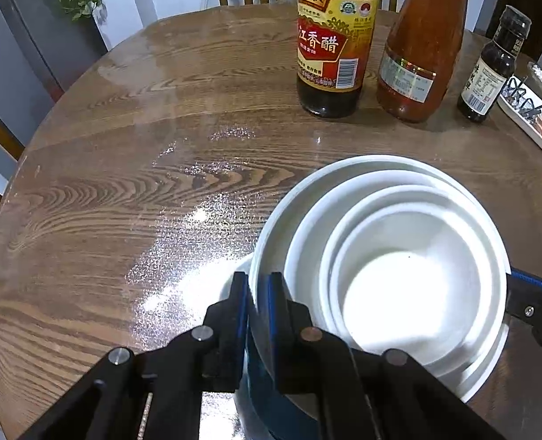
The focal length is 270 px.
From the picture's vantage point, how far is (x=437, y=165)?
0.727ft

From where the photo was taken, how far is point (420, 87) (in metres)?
0.196

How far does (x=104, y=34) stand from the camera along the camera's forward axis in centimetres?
87.5

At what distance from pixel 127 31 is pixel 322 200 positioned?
1.339m

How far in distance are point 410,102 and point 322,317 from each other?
0.217 meters

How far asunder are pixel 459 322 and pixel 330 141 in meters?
0.183

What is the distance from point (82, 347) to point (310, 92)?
292 mm

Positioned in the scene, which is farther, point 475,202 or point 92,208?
point 92,208

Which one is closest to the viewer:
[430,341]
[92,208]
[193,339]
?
[193,339]

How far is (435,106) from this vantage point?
21.9cm

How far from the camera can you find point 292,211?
0.129 metres

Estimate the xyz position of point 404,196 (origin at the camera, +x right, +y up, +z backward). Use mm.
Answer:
(68, 11, -126)

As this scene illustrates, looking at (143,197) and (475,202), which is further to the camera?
(143,197)

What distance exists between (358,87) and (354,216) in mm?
156

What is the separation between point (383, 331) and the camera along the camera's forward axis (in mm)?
126

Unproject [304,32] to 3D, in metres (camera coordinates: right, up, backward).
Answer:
(0.027, 0.147, -0.176)

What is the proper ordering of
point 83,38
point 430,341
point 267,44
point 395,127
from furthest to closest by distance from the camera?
1. point 83,38
2. point 267,44
3. point 395,127
4. point 430,341

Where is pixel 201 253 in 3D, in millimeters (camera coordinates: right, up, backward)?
(-51, -25, -193)

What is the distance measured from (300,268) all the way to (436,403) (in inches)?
3.11

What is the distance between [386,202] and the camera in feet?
0.410

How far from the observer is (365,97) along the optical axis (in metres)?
0.261

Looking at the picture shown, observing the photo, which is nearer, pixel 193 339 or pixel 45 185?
pixel 193 339

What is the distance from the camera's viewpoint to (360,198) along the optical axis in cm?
13.0
